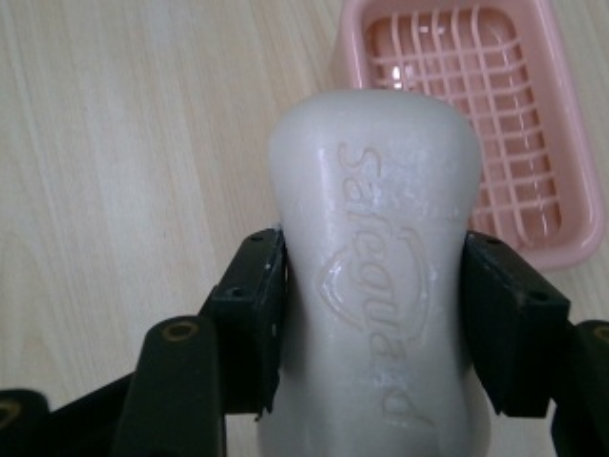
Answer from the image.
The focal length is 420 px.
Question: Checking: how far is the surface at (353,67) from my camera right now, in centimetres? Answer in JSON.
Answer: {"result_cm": 15.5}

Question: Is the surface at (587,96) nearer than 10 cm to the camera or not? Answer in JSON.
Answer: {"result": false}

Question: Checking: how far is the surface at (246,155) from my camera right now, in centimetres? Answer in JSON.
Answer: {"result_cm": 18.3}

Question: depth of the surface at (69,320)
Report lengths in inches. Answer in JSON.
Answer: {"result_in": 6.8}

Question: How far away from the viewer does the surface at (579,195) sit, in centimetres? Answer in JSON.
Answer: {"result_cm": 14.8}

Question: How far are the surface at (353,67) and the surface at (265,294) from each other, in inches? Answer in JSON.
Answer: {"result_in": 4.5}

